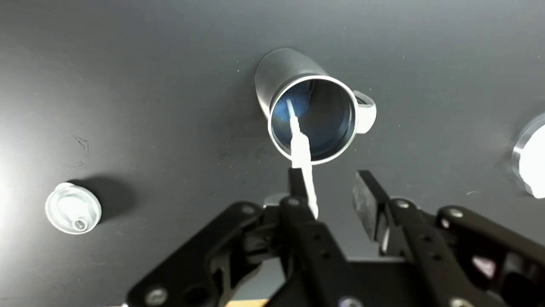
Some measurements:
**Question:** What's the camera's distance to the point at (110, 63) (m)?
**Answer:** Approximately 0.471 meters.

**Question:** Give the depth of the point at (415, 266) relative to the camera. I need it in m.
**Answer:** About 0.087 meters from the camera.

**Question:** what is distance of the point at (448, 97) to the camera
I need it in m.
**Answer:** Close to 0.542 meters.

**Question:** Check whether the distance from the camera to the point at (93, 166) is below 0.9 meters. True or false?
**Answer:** True.

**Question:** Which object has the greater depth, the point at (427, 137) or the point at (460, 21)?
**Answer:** The point at (427, 137) sits farther back.

